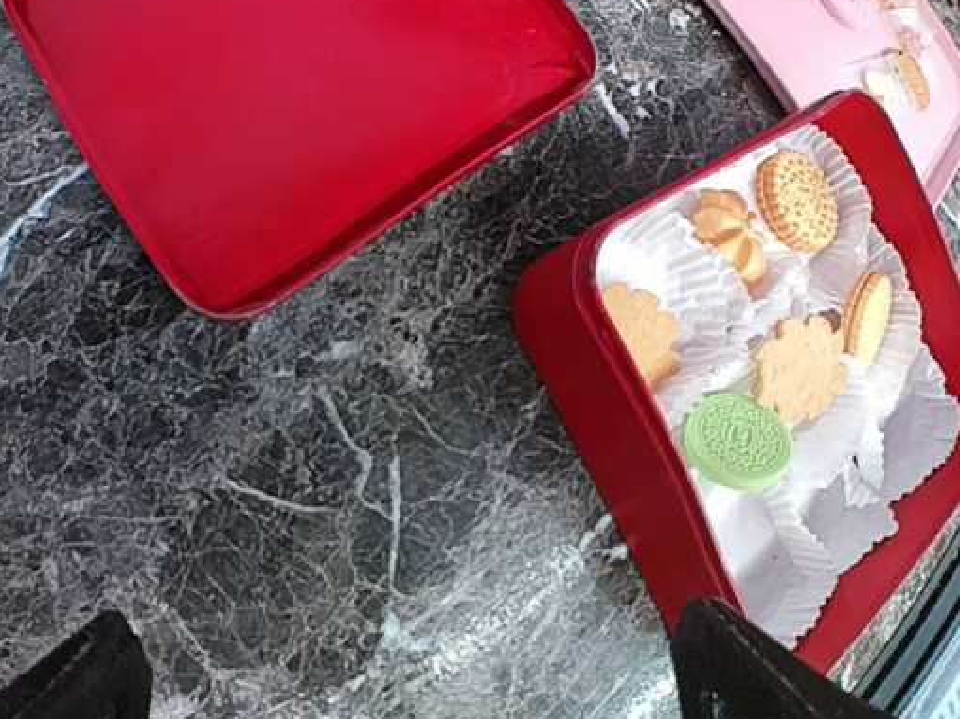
### For someone looking through this camera's viewfinder, is the red lid on their left or right?
left

### Seen from the camera, would moving leftward make the gripper's sideways miss of the red lid worse?
no

